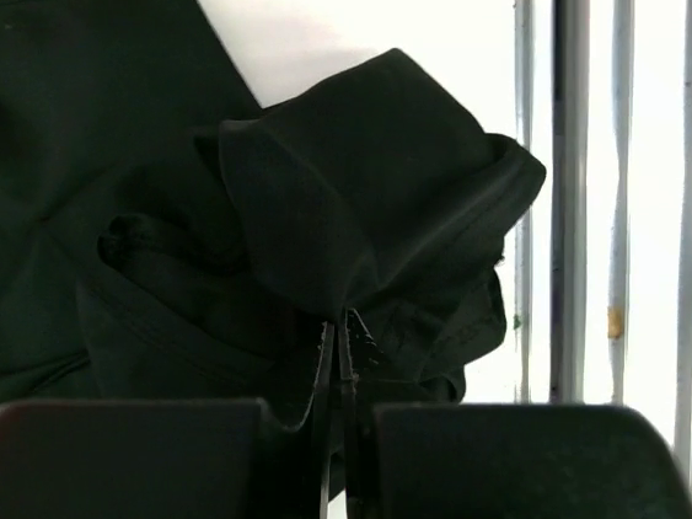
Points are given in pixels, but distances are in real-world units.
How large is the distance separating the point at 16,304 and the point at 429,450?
230 millimetres

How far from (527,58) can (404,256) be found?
0.375 ft

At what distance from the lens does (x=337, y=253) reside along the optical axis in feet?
0.48

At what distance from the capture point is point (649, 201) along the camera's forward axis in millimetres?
207

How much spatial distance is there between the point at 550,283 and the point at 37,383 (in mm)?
231

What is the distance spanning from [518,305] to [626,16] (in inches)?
5.20

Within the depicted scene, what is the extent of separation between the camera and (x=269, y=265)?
15.4cm

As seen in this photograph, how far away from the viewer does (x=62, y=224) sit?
0.20 metres

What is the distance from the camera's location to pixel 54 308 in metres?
0.21

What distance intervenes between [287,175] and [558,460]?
0.13 m

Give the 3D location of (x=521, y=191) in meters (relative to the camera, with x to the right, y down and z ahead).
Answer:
(0.066, -0.025, 0.179)

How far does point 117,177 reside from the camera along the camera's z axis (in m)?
0.20

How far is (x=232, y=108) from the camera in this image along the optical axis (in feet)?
0.69

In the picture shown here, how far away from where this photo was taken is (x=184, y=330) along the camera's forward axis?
0.17 m

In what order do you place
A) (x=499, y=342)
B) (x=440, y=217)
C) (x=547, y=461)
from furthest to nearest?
(x=499, y=342) > (x=440, y=217) > (x=547, y=461)

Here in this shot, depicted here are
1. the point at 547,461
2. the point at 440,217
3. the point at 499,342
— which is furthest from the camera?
the point at 499,342

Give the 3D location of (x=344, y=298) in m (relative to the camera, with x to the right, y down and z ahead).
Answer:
(0.000, 0.011, 0.141)

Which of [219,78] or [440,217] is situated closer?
[440,217]

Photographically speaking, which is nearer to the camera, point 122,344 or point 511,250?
point 122,344

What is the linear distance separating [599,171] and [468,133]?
0.07 m

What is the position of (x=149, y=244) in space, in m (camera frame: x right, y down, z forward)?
(-0.076, -0.006, 0.185)

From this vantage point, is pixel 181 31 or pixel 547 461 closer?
pixel 547 461

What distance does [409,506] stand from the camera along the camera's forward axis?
0.03 m
